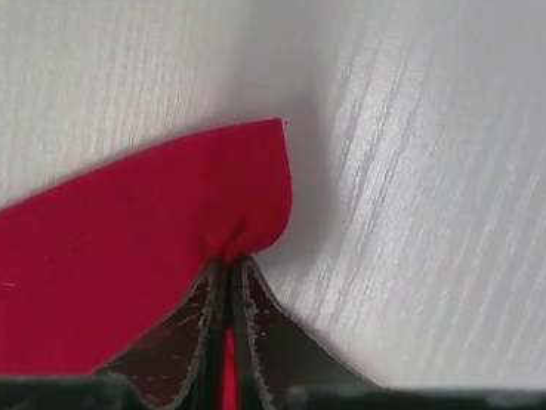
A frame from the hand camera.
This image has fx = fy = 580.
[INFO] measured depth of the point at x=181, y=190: 13.5 centimetres
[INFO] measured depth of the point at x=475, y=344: 15.9 centimetres
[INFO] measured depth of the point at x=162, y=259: 14.2 centimetres
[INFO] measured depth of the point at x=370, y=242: 14.6 centimetres
